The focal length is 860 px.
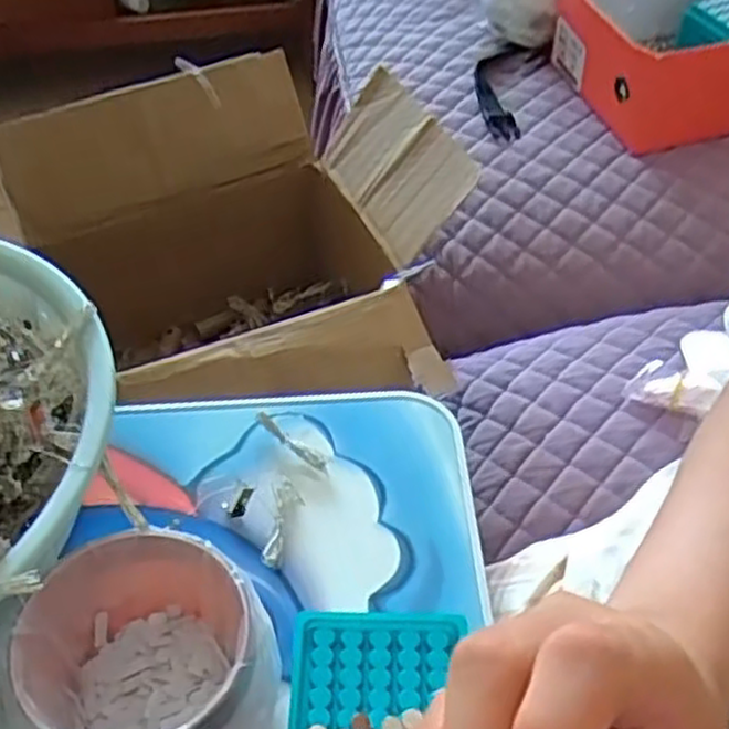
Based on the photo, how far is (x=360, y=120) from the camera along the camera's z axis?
0.74 meters

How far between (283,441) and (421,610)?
5.85 inches

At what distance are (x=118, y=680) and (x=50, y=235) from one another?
0.42 metres

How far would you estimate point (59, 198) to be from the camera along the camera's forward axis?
0.71 metres

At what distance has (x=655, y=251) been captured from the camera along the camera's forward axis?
0.79m

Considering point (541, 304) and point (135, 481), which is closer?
point (135, 481)

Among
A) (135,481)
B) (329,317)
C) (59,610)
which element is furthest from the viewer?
(329,317)

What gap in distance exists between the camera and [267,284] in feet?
2.77

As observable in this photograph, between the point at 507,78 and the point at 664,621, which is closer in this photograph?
the point at 664,621

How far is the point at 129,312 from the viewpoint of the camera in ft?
2.65

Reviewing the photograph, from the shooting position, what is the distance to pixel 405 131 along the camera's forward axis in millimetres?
700

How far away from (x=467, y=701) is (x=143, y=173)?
620mm

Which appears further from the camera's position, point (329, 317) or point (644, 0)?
point (644, 0)

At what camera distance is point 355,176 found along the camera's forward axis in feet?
2.38

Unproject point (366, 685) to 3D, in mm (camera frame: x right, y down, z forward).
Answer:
(1, 172, 445)

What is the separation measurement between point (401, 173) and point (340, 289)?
0.478 ft

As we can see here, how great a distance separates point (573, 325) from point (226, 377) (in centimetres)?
31.6

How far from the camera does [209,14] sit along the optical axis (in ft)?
5.45

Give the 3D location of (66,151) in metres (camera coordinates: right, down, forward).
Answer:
(-0.240, -0.169, 0.700)

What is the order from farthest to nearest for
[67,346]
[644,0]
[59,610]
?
[644,0], [67,346], [59,610]

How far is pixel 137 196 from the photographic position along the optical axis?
736 mm

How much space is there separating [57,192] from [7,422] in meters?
0.33

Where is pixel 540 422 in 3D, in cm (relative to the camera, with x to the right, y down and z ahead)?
(13.6, 4.7, 67.7)
